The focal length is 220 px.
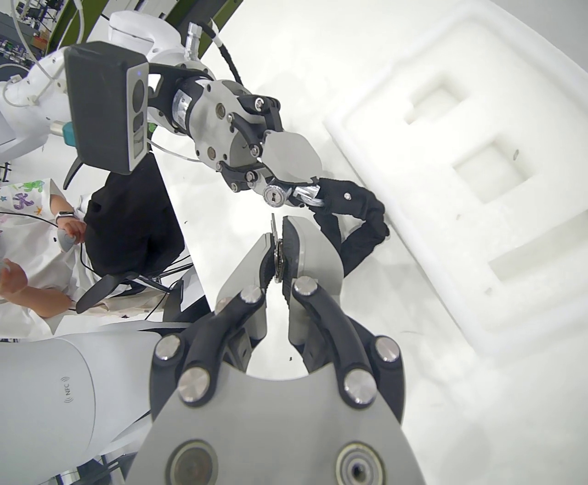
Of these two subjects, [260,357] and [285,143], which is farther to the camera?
[260,357]

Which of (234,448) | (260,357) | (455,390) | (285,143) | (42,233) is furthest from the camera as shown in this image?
(42,233)

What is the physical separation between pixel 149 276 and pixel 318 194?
0.772 meters

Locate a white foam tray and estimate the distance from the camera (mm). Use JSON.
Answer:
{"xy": [469, 151], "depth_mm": 204}

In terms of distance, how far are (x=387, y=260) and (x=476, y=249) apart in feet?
0.308

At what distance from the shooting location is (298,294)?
0.280ft

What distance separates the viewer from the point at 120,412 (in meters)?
0.359

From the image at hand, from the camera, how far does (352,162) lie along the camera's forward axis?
263 mm

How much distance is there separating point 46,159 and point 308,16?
380.4cm

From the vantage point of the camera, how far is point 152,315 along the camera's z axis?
95.5 cm

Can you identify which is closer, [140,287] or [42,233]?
[42,233]

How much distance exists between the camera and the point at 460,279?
8.04 inches

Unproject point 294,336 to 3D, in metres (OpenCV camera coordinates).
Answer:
(0.005, 0.043, 0.094)

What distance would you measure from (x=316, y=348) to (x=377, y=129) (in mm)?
252

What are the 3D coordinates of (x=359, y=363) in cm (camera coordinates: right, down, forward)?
(2.2, 3.7, 6.3)

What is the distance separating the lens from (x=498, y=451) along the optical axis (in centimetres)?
20.1

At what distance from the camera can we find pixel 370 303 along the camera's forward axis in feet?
0.923

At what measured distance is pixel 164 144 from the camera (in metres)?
0.535
